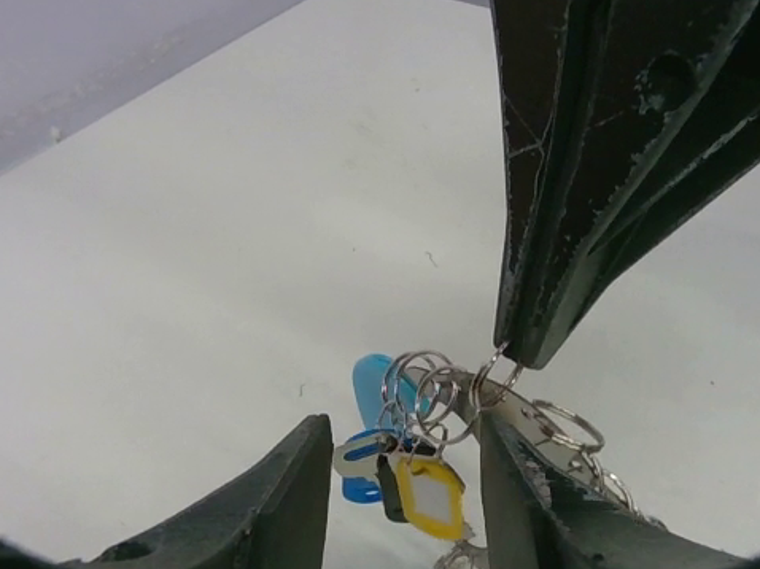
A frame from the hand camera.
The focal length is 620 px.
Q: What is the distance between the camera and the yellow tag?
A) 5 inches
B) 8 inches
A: B
